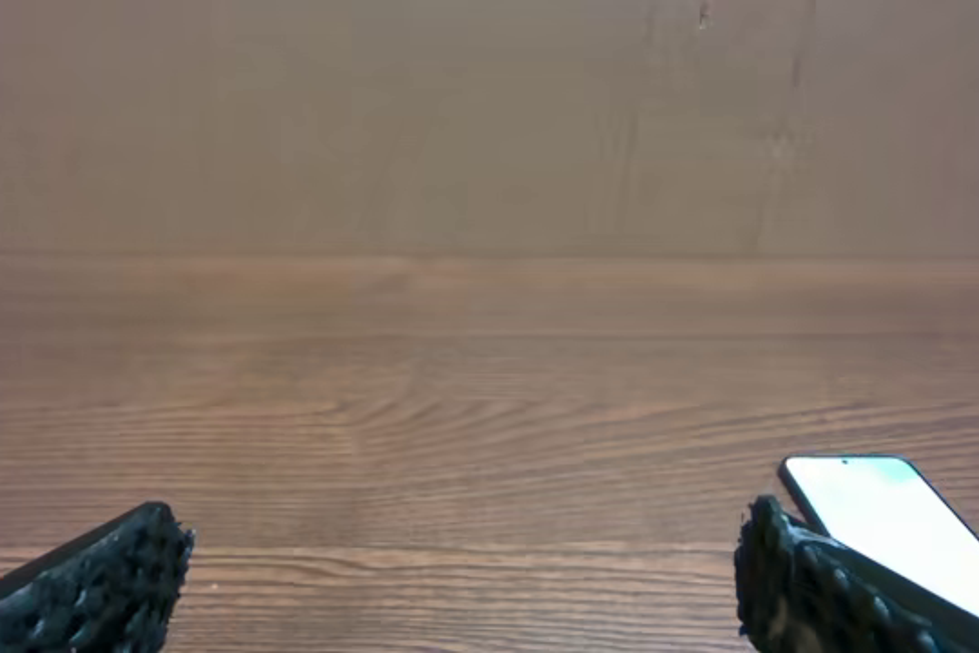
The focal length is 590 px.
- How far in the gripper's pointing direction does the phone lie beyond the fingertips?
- Measured along the approach axis, the fingertips are short of the phone by 17.7 centimeters.
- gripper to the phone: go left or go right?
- Compared with the jaws, the phone is off to the right.
